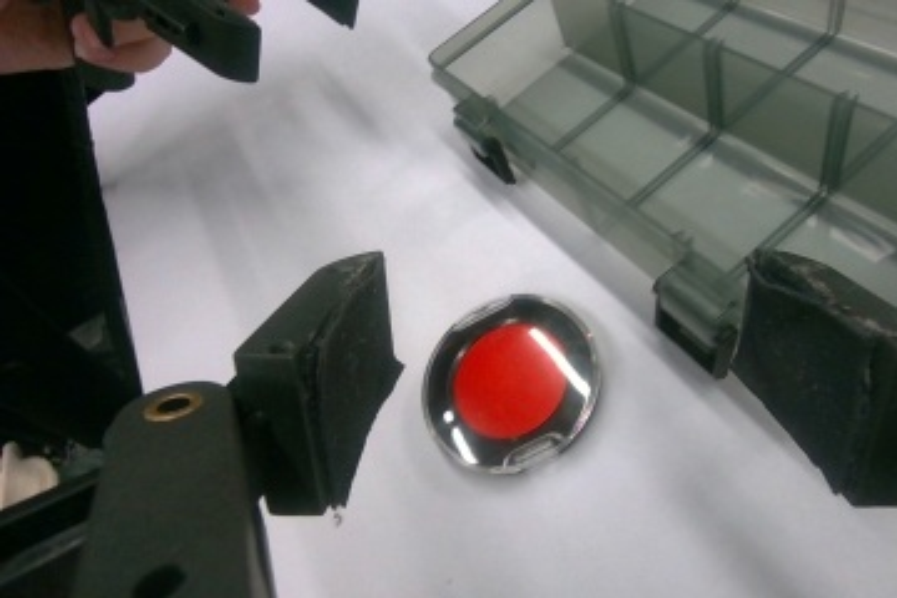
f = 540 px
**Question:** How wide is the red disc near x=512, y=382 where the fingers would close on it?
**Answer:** 38 millimetres

